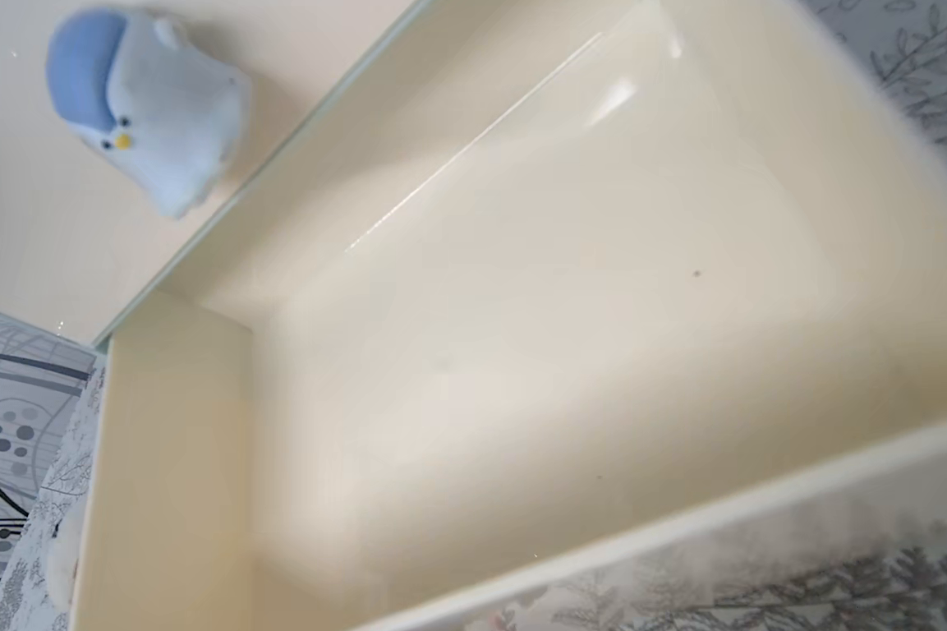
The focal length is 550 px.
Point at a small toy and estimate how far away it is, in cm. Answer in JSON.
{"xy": [155, 103], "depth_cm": 9.2}
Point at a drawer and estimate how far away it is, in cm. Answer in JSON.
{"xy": [604, 309], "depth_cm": 12.7}
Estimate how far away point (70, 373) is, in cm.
59.4
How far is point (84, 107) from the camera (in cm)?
9.1
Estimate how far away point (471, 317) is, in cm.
14.9
